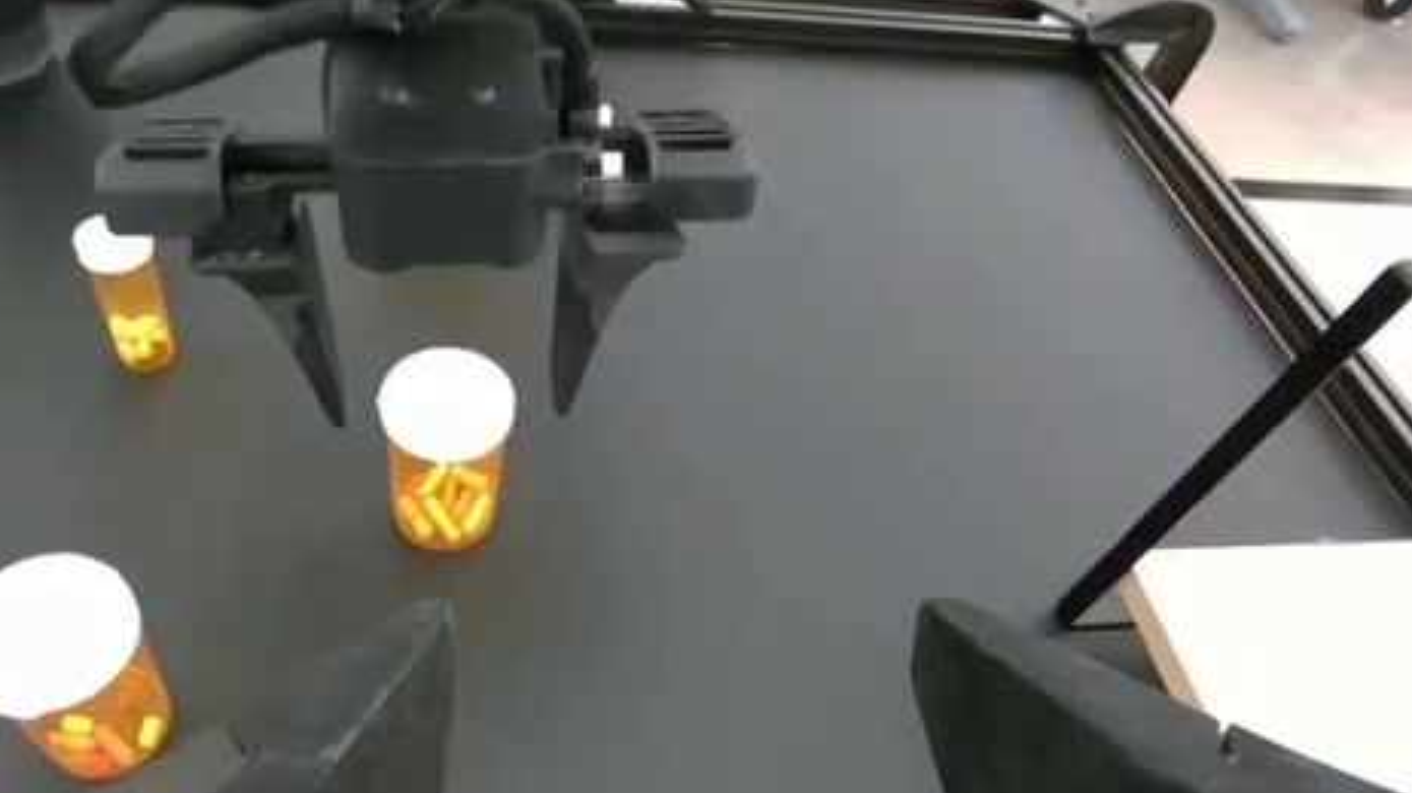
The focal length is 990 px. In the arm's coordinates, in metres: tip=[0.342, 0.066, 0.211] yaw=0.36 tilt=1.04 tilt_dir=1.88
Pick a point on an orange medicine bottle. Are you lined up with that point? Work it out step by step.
Orange medicine bottle: pixel (446, 449)
Going straight down, the gripper lands: below the picture
Gap right in the picture ≈ -0.043 m
Gap up in the picture ≈ 0.151 m
Picture right, in the arm's axes = (cos(yaw), sin(yaw)) = (cos(0.36), sin(0.36)) = (0.936, 0.352)
Picture up, in the arm's axes = (-sin(yaw), cos(yaw)) = (-0.352, 0.936)
Move = gap right × picture right + gap up × picture up = -0.043 × (0.936, 0.352) + 0.151 × (-0.352, 0.936) = (-0.093, 0.126) m
Target = tip + move = (0.342, 0.066) + (-0.093, 0.126) = (0.249, 0.192) m
Distance to move = √((-0.093)² + 0.126²) = 0.157 m
Lined up (within 0.02 m)? 0.157 ≥ 0.02, so no
